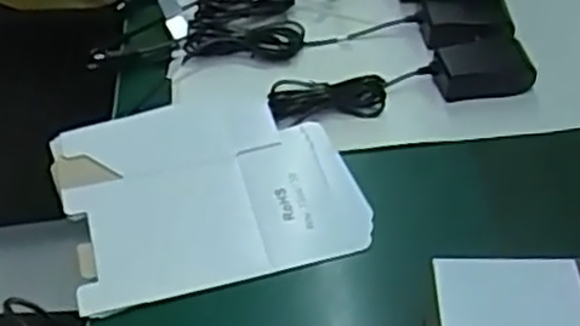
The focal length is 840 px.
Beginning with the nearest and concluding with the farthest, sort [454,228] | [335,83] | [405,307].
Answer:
1. [405,307]
2. [454,228]
3. [335,83]

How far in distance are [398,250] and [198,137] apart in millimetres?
165

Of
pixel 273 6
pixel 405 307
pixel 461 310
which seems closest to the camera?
pixel 461 310

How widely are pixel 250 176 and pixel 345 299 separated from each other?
0.114m

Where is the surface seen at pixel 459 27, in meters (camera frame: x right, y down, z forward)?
(0.138, -0.111, 0.681)

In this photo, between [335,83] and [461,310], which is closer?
[461,310]

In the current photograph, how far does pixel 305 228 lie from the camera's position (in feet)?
1.841

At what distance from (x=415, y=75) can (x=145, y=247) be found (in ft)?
0.830

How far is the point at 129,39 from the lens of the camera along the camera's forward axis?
719mm

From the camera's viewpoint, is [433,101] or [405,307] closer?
[405,307]

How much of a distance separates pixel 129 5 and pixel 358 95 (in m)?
0.240

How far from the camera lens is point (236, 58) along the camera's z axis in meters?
0.687

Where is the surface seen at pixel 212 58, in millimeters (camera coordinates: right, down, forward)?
(-63, -85, 687)

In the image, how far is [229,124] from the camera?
0.614 m

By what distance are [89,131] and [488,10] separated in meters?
0.331

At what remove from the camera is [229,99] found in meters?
0.637

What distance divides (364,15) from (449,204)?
0.220 metres

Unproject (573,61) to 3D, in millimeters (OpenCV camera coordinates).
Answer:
(403, -145, 1184)

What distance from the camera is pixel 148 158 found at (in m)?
0.589

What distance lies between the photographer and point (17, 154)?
3.049 ft

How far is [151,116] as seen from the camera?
24.44 inches

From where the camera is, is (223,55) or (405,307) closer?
(405,307)

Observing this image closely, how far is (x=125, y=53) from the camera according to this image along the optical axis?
2.249ft
